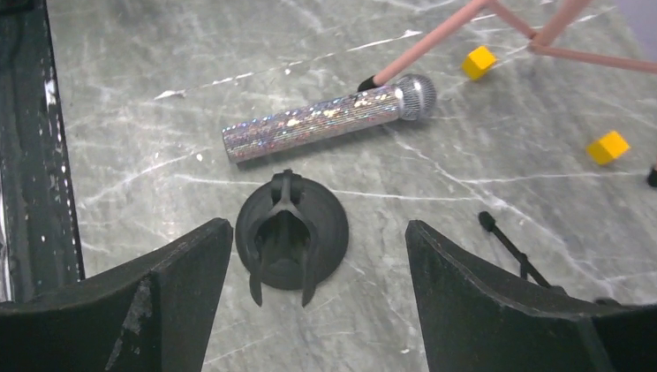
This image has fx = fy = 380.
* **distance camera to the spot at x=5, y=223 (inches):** 15.1
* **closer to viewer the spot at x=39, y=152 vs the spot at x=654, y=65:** spot at x=654, y=65
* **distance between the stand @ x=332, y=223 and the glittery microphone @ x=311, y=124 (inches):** 4.1
